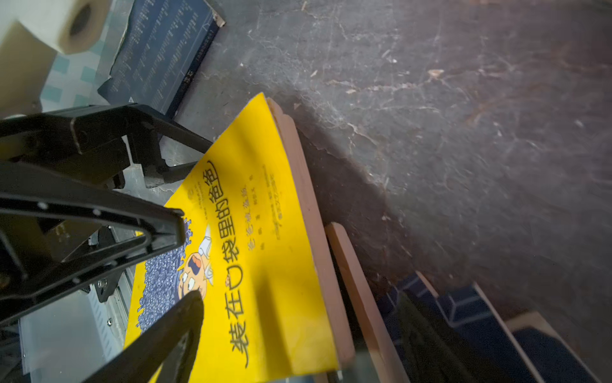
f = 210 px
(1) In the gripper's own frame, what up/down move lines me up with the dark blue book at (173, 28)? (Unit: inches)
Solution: Go 5.0 inches up.
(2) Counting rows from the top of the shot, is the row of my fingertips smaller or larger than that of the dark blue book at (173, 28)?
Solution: The row number is larger for the fingertips.
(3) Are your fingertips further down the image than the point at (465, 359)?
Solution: No.
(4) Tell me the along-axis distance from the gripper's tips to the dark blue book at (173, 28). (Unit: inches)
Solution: About 8.9 inches, forward only.
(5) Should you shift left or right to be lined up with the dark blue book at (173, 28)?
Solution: Left.
